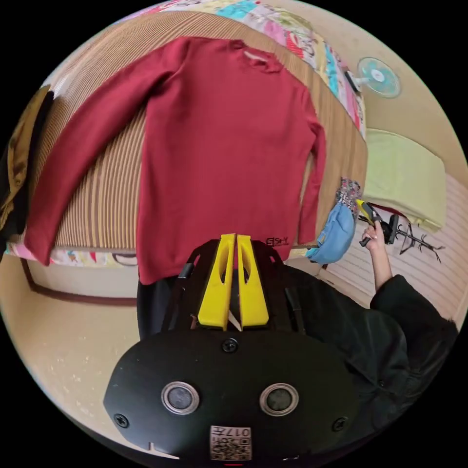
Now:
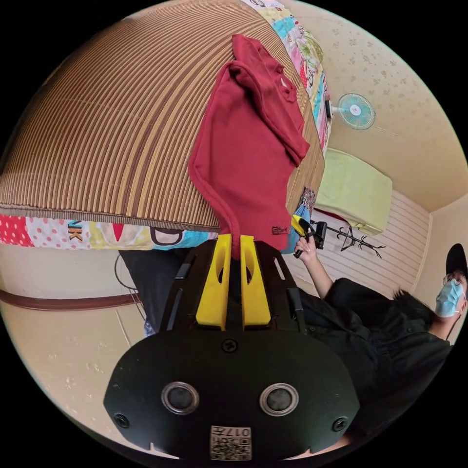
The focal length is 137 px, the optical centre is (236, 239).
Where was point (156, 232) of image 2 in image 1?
[121, 257]
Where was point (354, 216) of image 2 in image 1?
[412, 210]
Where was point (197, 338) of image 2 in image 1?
on the gripper
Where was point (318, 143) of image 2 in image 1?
[350, 121]
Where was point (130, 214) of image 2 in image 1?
[98, 246]
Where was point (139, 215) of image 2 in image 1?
[104, 246]
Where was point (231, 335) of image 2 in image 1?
on the gripper
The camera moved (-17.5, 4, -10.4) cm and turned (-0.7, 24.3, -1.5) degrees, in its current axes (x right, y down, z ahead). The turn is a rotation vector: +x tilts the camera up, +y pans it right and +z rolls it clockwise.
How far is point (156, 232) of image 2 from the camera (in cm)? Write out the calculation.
Same point in image 1: (121, 257)
Lens distortion: too large to triangulate
Depth ≈ 21.1 cm
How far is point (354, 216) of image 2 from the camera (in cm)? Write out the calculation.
Same point in image 1: (412, 210)
Lens distortion: too large to triangulate
Depth ≈ 161.3 cm
